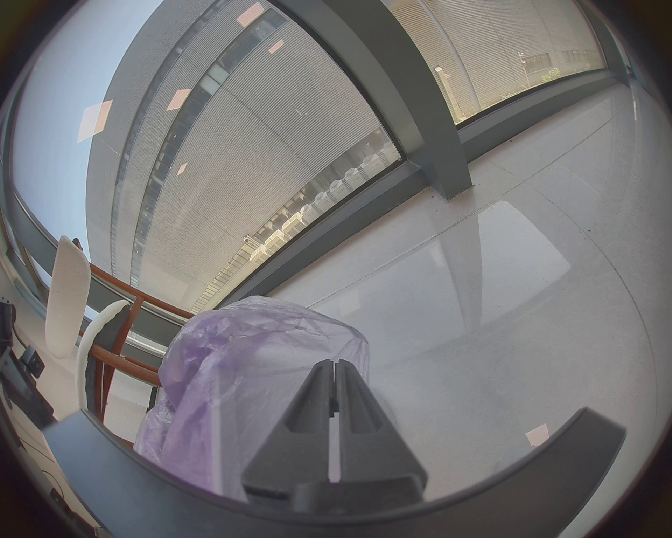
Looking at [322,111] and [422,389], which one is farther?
[322,111]

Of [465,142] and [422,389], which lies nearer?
[422,389]

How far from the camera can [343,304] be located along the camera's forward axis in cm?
36.5

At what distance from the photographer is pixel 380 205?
1.321ft

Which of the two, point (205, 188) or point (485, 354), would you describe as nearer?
point (485, 354)

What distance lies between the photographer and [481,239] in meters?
0.239

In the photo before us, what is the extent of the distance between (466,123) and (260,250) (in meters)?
0.716

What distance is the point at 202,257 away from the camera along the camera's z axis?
0.603m

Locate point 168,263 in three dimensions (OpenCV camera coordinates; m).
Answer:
(-0.710, -0.029, 0.612)

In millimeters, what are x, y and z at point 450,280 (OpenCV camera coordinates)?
(178, 15, 249)

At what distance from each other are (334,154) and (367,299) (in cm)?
34.7

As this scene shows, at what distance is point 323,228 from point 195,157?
1.320 feet

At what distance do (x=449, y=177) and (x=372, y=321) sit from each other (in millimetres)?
298

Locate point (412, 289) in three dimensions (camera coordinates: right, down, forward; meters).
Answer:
(0.130, 0.032, 0.285)

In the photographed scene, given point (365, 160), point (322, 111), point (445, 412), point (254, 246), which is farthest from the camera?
point (254, 246)

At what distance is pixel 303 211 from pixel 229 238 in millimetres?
274

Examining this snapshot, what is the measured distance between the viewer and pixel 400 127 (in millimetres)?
277

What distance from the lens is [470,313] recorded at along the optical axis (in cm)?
20.8

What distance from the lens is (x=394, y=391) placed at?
0.222 m

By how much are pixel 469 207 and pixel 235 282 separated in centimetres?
80.0

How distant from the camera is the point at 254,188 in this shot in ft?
1.466

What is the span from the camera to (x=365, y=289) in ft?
1.147

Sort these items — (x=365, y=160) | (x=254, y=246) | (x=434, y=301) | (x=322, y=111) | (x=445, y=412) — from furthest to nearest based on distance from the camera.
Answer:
(x=254, y=246)
(x=365, y=160)
(x=322, y=111)
(x=434, y=301)
(x=445, y=412)
